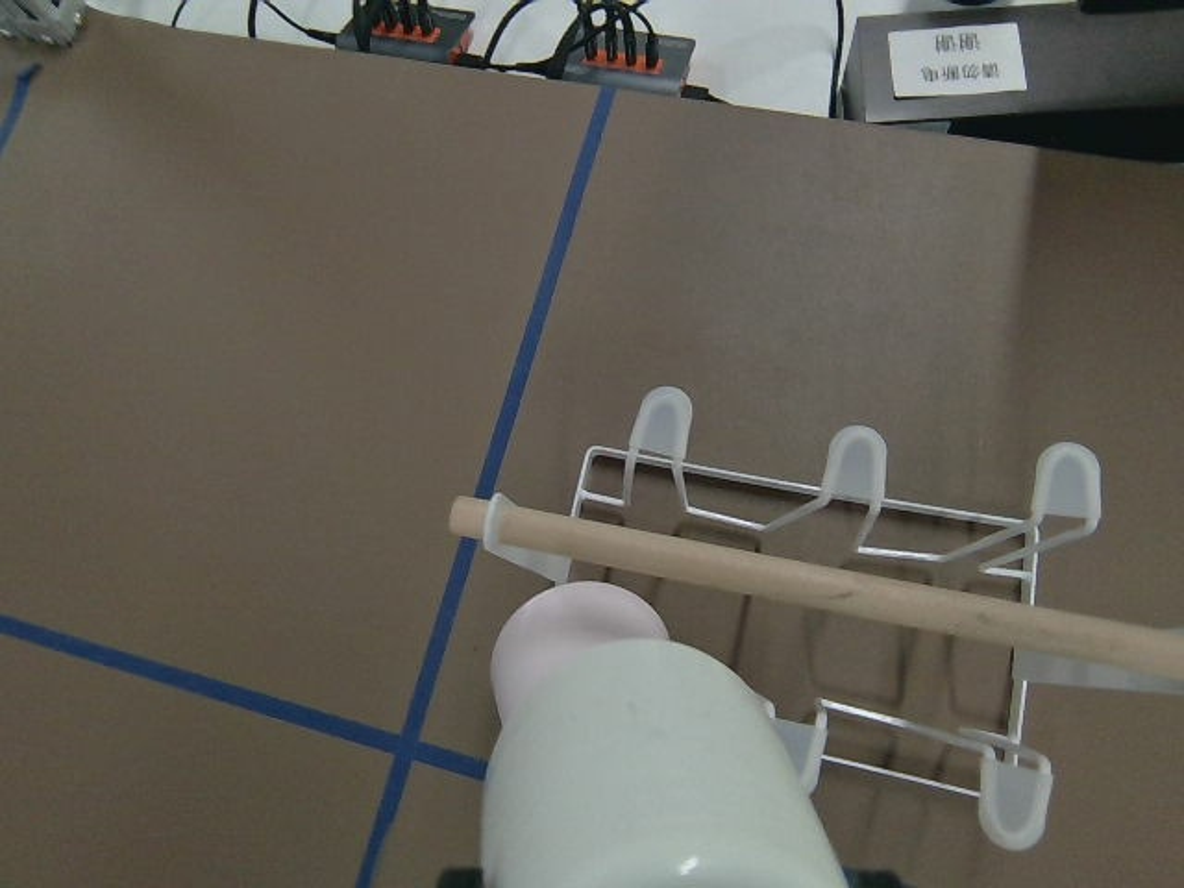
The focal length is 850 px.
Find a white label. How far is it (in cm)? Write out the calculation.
Pixel: (953, 60)
Edge pixels: (891, 66), (1022, 56)
Size in the image = sqrt((1022 - 891)^2 + (66 - 56)^2) = 131 px
Real size ≈ 8.0 cm
Depth = focal length * real size / size in the image = 850 * 8.0 / 131 = 51.9 cm
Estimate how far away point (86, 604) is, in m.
0.484
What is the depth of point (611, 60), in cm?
61.1
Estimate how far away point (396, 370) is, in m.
0.496
